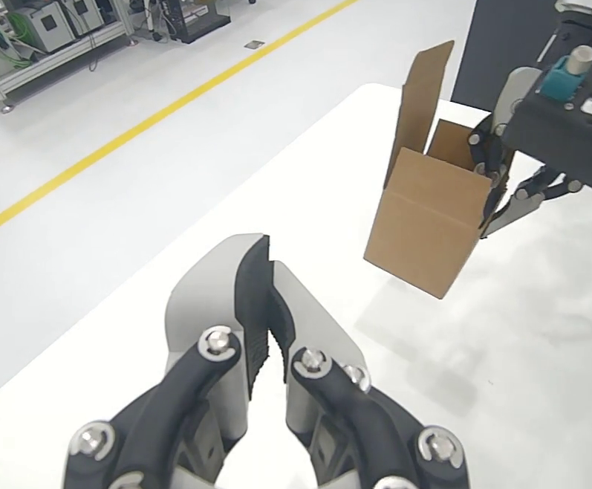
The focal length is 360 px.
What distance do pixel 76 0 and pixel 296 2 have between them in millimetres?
1745

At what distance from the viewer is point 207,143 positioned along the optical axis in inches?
73.41

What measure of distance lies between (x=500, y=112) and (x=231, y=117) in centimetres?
192.7

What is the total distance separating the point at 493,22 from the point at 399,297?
105.6 centimetres

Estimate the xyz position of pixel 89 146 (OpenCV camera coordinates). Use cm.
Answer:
(-117.2, -56.0, 193.6)

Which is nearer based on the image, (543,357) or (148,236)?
(543,357)

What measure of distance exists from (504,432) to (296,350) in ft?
1.242

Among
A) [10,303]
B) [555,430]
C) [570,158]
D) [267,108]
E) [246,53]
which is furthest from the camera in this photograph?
[246,53]

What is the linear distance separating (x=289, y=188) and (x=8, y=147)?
230.7 centimetres

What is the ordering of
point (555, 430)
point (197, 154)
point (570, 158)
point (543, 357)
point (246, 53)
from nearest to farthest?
point (570, 158) < point (555, 430) < point (543, 357) < point (197, 154) < point (246, 53)

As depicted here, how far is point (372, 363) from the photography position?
413mm

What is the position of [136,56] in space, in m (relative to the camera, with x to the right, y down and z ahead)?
(-1.230, -1.459, 2.683)

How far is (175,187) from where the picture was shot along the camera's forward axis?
1.659 m

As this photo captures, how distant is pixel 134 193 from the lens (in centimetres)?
165.0

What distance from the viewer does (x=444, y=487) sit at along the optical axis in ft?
0.220

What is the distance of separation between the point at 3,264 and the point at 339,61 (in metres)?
2.213

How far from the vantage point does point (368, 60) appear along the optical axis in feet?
7.684

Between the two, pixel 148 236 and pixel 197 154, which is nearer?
pixel 148 236

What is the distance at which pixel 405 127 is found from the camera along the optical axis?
0.290 metres

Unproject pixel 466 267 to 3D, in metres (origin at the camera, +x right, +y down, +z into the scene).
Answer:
(0.226, 0.032, 0.490)

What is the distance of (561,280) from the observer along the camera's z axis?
46.8 centimetres

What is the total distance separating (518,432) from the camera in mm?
357

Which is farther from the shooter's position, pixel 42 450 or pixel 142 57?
pixel 142 57
